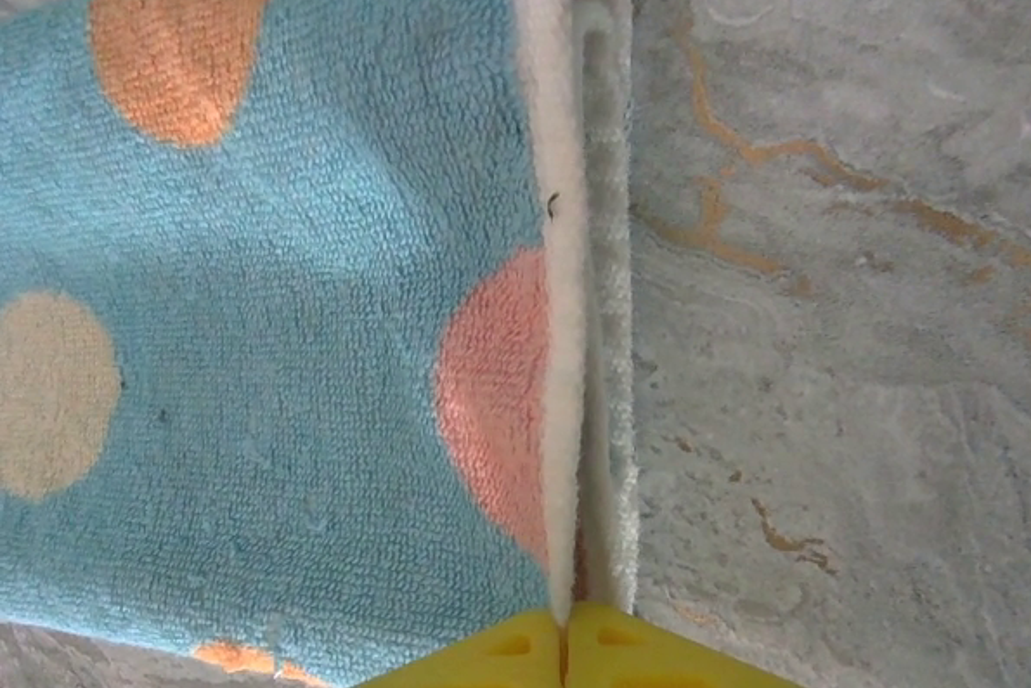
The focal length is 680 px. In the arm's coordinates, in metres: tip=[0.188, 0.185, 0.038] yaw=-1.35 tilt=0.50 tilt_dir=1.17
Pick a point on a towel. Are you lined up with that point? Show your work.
Towel: at (317, 295)
Spot straight below the gripper: (623, 566)
Gap right in the image ≈ -0.047 m
Gap up in the image ≈ 0.047 m
Image right, in the arm's axes = (cos(yaw), sin(yaw)) = (cos(-1.35), sin(-1.35)) = (0.219, -0.976)
Image up, in the arm's axes = (-sin(yaw), cos(yaw)) = (0.976, 0.219)
Move = gap right × image right + gap up × image up = -0.047 × (0.219, -0.976) + 0.047 × (0.976, 0.219) = (0.036, 0.056) m
New position = tip + move = (0.188, 0.185) + (0.036, 0.056) = (0.224, 0.241) m
Length of the move = √(0.036² + 0.056²) = 0.067 m
Lined up (within 0.02 m)? 0.067 ≥ 0.02, so no
